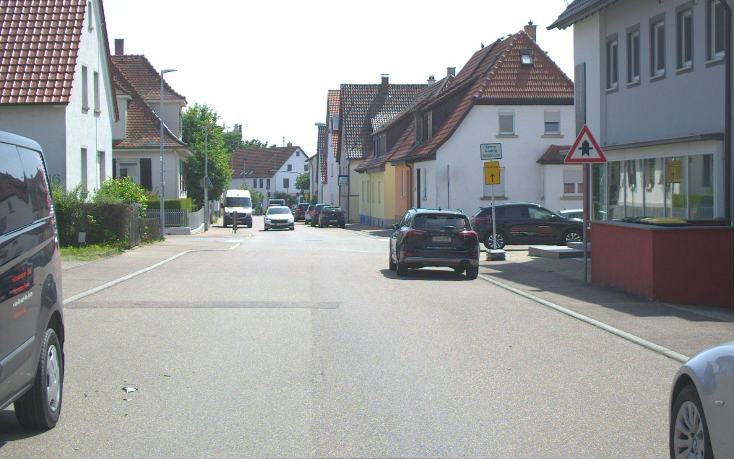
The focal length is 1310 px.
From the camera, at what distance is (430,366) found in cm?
1281

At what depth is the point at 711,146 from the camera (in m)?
26.8

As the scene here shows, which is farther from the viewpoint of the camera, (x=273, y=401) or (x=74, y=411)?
(x=273, y=401)

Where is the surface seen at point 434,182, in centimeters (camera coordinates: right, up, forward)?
(336, 205, 6334)

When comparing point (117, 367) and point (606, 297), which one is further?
point (606, 297)

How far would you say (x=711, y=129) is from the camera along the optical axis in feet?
89.2

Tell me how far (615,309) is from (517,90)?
4045cm

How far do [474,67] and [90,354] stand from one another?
60489 millimetres

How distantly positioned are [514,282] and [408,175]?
4685cm

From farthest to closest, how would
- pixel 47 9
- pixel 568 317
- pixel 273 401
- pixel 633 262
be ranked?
1. pixel 47 9
2. pixel 633 262
3. pixel 568 317
4. pixel 273 401

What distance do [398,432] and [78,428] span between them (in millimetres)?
2197

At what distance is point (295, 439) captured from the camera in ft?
28.2

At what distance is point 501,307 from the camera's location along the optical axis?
67.7ft

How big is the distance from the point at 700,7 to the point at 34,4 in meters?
22.9

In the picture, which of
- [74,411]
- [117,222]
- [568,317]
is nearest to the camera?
[74,411]

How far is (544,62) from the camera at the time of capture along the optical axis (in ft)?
198

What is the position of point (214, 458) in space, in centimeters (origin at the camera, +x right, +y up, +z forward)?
(-92, -142, 801)

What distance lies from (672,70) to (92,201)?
1684 centimetres

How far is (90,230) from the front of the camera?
36.5 metres

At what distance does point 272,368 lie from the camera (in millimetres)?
12350

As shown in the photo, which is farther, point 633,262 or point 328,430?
point 633,262

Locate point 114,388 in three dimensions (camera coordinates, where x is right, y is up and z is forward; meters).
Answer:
(-2.10, -1.36, 11.02)

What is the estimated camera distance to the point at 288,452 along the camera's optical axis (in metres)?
8.12
